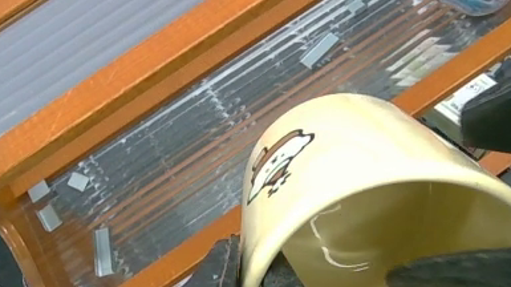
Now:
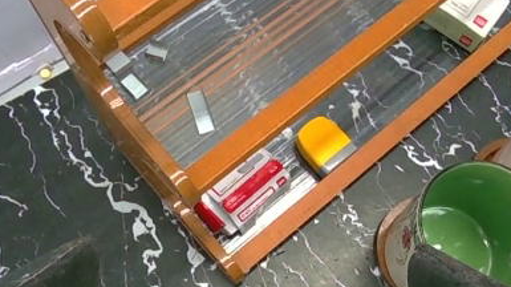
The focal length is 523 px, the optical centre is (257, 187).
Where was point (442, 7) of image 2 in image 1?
[438, 109]
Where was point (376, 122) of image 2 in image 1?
hidden
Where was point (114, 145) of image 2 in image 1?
hidden
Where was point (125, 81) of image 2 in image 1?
[41, 213]
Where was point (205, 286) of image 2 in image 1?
out of view
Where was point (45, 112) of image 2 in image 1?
hidden
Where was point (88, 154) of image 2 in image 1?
hidden
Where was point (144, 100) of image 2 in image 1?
[54, 234]
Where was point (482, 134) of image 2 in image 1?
hidden
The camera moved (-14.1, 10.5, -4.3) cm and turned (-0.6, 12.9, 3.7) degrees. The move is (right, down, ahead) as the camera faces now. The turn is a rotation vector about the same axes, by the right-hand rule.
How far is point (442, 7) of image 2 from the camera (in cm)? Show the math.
Match in image 1: (438, 109)
Lens distortion: small
Without the rotation = (438, 109) rotated by (0.6, -12.9, -3.7) degrees = (309, 100)
Disparity in x = 309 - 442 = -133 px
Pixels from centre = 309 - 257 = 52 px
Depth = (focal length * move right - pixels from centre * move ahead) / disparity = (523 * (-14.1) - 52 * (-4.3)) / (-133) = (-7374.3 - (-223.6)) / (-133) = -7150.7 / (-133) = 53.8 cm
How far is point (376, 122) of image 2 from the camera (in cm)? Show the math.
Match in image 1: hidden, so can't triangulate
Estimated depth ~ 54.2 cm
